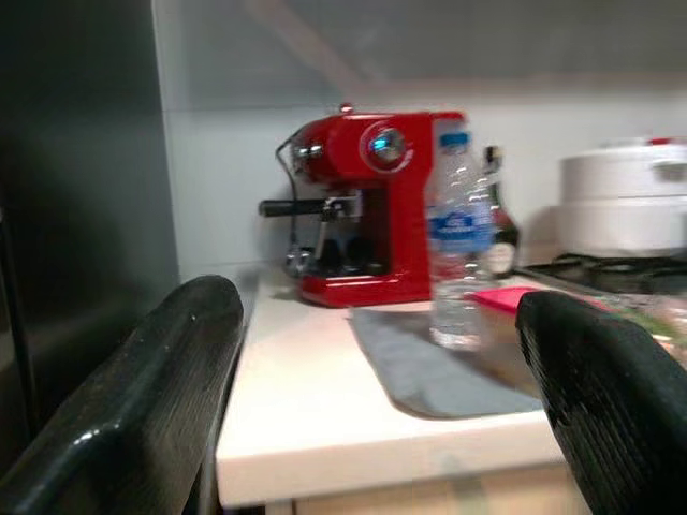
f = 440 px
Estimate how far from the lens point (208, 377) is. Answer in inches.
3.1in

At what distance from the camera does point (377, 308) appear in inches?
23.6in

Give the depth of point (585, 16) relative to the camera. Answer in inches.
33.4in

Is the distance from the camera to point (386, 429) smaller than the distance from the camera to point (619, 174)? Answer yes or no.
yes

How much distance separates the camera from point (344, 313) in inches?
23.0in

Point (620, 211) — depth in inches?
25.9in

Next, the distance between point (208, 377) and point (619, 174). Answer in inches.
29.1in

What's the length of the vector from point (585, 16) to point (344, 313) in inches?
30.5in

